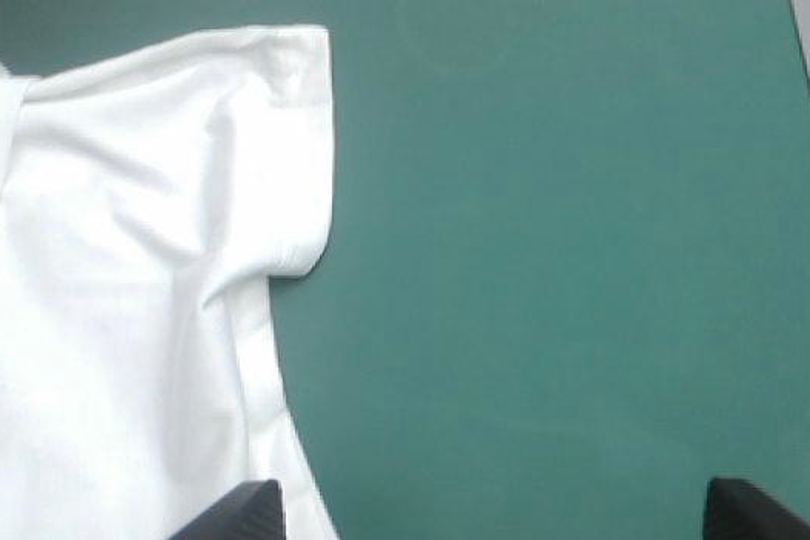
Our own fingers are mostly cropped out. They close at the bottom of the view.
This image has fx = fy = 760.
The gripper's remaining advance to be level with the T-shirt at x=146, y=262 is 9 inches.
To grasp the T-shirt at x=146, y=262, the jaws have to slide left.
